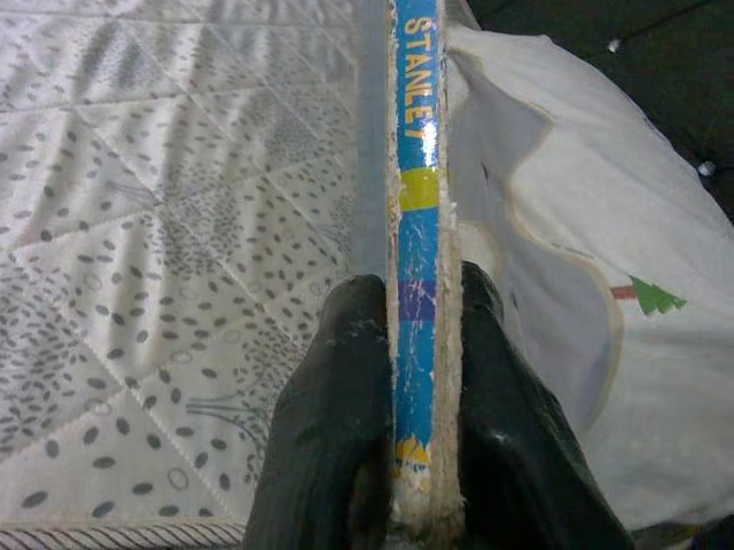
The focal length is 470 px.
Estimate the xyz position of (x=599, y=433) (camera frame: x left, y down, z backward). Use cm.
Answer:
(-15.8, 11.0, -32.0)

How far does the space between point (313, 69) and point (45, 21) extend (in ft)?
0.875

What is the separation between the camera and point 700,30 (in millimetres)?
616

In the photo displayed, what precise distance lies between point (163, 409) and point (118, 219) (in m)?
0.130

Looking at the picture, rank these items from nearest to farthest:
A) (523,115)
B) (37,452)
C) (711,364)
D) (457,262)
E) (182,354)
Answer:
(457,262), (37,452), (182,354), (711,364), (523,115)

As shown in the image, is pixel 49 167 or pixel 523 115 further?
pixel 523 115

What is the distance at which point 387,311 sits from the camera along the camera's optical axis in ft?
0.218

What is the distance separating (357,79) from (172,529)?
1.750 ft

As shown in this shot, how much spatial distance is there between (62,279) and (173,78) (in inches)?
8.99

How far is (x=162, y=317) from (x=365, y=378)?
9.79 inches

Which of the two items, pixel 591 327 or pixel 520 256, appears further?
pixel 520 256

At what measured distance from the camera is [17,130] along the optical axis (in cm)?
29.8

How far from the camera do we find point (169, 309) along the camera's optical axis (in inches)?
11.10

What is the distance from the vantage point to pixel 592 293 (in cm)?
34.5

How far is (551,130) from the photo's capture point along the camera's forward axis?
441 mm

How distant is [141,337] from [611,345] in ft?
0.997

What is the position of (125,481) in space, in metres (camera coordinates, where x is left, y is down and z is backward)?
(0.117, 0.099, -0.222)

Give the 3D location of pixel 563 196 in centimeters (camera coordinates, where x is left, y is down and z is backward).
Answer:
(-16.6, -6.8, -40.0)

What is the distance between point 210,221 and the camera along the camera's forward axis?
0.337m

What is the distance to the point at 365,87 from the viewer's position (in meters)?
0.594

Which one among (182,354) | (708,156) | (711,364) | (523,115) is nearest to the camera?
(182,354)

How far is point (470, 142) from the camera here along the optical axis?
1.644 ft

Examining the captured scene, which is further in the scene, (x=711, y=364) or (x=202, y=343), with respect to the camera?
(x=711, y=364)
